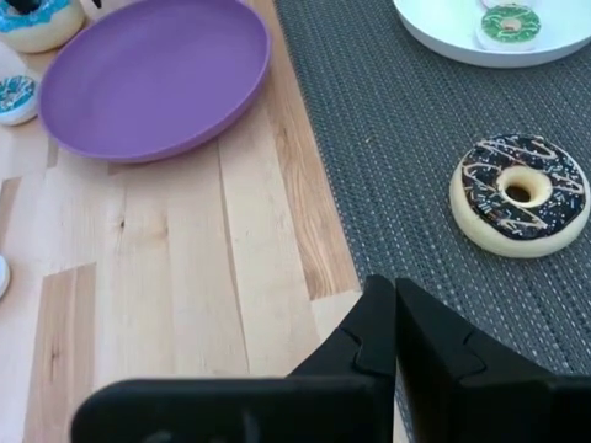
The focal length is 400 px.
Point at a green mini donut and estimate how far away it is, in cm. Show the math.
Position in the image: (510, 20)
Edge pixels: (482, 24), (539, 24)
Apparent span = 539 - 482 = 57 px
Physical span: about 4.5 cm
Depth = focal length * physical span / apparent span = 400 * 4.5 / 57 = 31.6 cm
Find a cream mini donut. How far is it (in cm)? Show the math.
Position in the image: (518, 186)
Edge pixels: (450, 196), (590, 196)
Apparent span = 590 - 450 = 140 px
Physical span: about 8.0 cm
Depth = focal length * physical span / apparent span = 400 * 8.0 / 140 = 22.9 cm
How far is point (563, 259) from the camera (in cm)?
24.5
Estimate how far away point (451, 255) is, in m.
0.253
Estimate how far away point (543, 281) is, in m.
0.240
